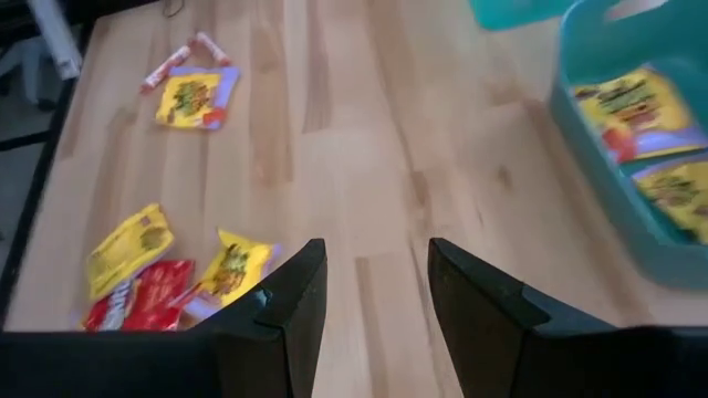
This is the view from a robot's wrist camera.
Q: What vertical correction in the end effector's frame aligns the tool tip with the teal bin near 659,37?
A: The TCP, moving up or down in the tool frame to center on the teal bin near 659,37, needs to go 75 millimetres up.
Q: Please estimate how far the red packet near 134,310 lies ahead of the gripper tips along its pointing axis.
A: Still 123 millimetres.
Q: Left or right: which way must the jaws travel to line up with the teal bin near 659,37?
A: Right, judging by the image.
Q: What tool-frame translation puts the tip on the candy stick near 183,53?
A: Shift 208 millimetres to the left, 66 millimetres up and 352 millimetres forward.
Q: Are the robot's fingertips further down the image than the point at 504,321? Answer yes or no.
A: No.
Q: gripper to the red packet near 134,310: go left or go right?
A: Pretty sure it's left.
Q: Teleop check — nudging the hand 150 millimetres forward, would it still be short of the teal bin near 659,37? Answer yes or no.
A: yes
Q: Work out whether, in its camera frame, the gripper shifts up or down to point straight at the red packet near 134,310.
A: Down, toward the red packet near 134,310.
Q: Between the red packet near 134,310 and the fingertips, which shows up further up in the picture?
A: In the picture, the fingertips appear further up.
